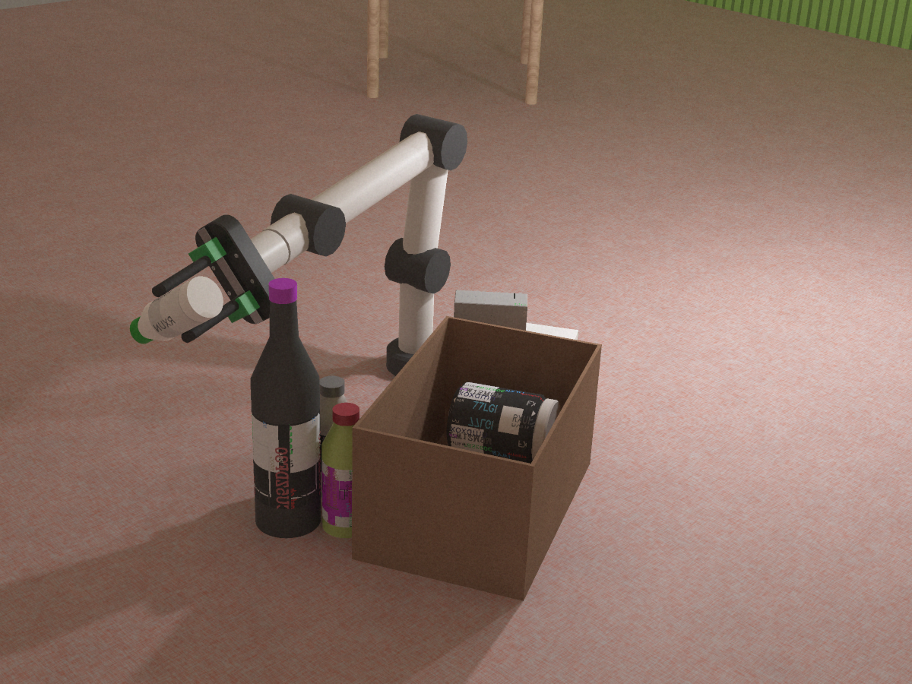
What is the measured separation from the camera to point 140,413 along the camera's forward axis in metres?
1.713

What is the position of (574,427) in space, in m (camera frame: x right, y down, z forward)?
(0.136, 0.099, 1.489)

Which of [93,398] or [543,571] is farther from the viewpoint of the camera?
[93,398]

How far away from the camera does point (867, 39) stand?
3.829m

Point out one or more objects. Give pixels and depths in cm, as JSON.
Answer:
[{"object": "bottle", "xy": [178, 311], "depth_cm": 135.4}]

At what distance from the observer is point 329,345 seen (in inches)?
75.24

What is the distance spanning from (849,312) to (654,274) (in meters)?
0.324

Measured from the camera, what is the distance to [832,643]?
4.409ft

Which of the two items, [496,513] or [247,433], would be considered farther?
[247,433]

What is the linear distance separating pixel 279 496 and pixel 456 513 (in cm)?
21.4

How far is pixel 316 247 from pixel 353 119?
1.423 meters

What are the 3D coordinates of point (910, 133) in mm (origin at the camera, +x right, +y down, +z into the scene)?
(1054, -484, 2996)

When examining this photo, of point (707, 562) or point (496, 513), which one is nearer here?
point (496, 513)

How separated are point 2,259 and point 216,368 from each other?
0.549 metres

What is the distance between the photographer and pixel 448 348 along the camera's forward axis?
5.365ft

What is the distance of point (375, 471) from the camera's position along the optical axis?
4.529ft

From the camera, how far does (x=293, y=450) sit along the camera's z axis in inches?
56.01

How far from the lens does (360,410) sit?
1.741 meters
